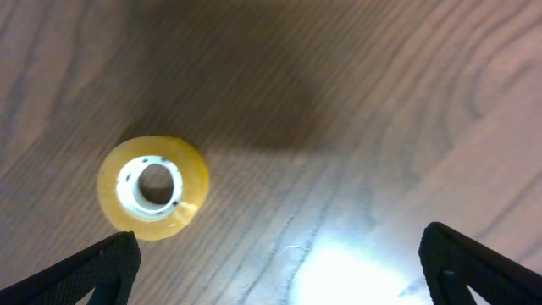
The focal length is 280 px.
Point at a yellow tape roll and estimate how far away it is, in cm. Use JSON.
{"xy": [155, 220], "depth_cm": 14.5}
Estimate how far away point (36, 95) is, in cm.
15.8
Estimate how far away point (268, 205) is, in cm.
16.2
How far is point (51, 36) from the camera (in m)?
0.16
